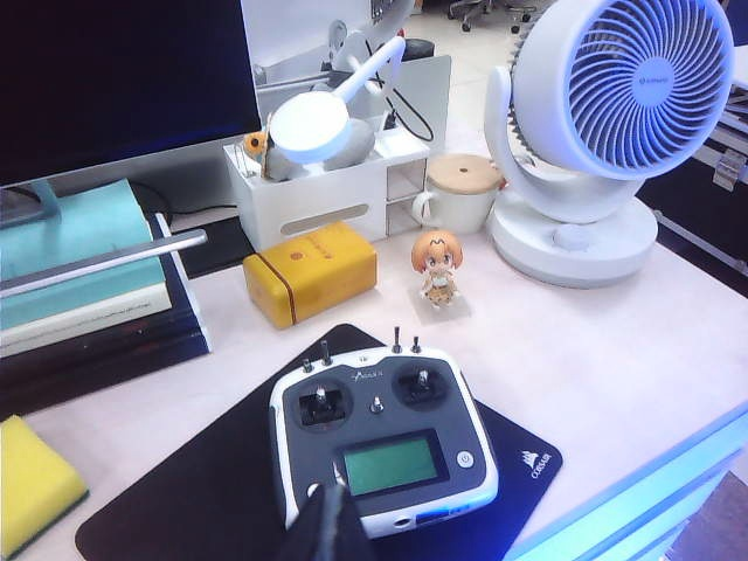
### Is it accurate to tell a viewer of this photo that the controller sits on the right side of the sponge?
yes

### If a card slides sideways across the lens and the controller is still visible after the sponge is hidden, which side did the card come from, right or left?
left

